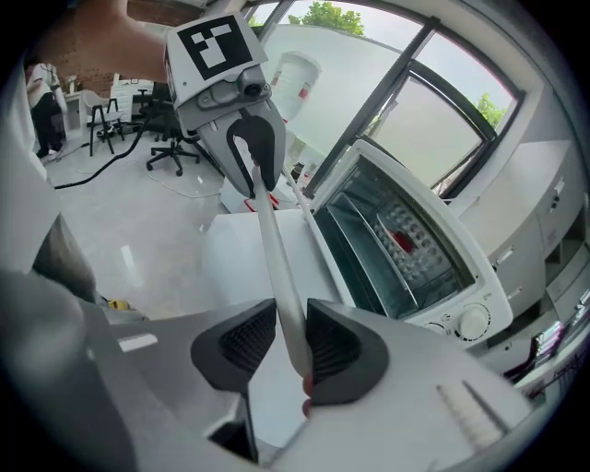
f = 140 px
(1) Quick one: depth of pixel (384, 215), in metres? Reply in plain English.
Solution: The picture puts pixel (384, 215) at a depth of 0.425m.
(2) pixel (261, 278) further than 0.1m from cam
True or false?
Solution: True.
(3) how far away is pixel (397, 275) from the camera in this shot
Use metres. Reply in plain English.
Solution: From the lens, pixel (397, 275) is about 0.341m away.
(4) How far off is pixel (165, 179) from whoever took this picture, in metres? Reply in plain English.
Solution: As far as I can tell, pixel (165, 179) is 1.046m from the camera.
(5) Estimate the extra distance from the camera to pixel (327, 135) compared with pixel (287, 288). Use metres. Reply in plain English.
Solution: With pixel (287, 288) set to zero depth, pixel (327, 135) sits at 0.955m.
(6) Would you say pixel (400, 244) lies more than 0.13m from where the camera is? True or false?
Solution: True.
